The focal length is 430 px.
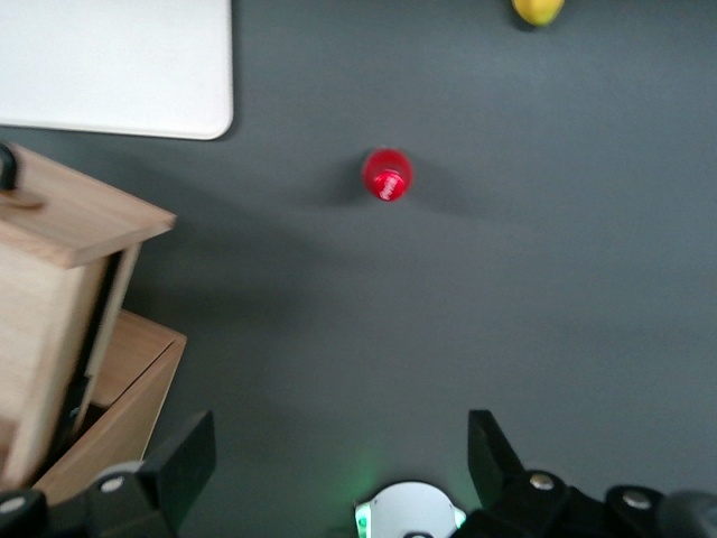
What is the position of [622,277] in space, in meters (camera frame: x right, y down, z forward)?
(0.364, 0.011, 0.602)

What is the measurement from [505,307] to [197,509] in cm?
62.0

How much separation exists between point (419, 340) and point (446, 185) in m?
0.23

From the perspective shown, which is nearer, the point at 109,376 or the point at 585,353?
the point at 109,376

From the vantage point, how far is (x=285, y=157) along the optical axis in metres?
0.55

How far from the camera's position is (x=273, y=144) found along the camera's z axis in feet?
1.79

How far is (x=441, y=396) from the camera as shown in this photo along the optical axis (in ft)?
2.18

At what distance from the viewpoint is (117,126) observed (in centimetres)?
53.7

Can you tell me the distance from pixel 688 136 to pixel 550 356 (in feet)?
1.13

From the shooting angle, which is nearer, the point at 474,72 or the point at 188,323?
the point at 474,72

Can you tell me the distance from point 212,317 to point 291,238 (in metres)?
0.17

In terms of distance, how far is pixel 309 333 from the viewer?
0.63 m

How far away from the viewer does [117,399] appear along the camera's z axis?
496 mm

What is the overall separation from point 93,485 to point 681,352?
0.77 metres

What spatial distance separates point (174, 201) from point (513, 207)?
449 mm

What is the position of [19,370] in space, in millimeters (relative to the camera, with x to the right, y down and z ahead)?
(-274, 80, 340)

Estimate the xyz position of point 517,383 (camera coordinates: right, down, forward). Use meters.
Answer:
(0.235, 0.175, 0.659)

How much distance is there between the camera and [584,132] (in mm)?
540

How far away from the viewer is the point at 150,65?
1.690 feet

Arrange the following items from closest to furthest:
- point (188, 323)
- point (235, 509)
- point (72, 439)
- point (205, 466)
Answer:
1. point (205, 466)
2. point (72, 439)
3. point (188, 323)
4. point (235, 509)

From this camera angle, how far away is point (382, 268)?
59.8cm

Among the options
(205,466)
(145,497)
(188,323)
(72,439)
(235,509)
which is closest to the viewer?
(145,497)

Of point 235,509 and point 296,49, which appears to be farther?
point 235,509
